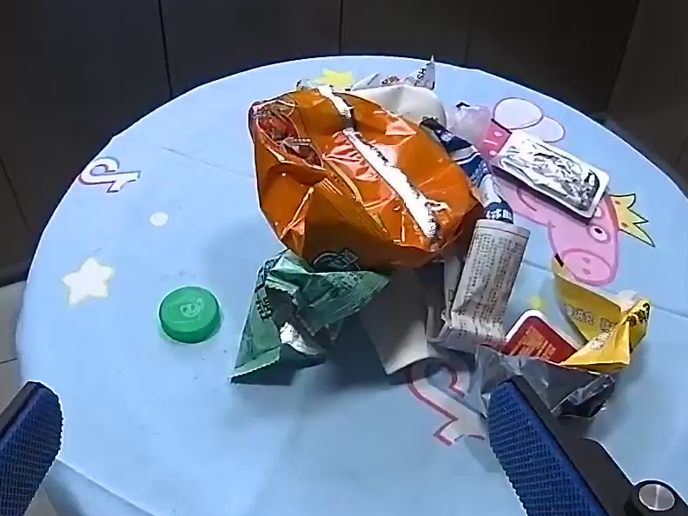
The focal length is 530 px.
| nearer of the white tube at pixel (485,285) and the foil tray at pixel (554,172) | white tube |
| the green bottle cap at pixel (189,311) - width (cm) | 4 |
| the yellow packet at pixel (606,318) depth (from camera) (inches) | 11 |
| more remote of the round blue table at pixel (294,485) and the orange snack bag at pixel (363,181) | orange snack bag |
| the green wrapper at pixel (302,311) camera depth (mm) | 251 |
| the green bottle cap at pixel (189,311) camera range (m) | 0.31 |
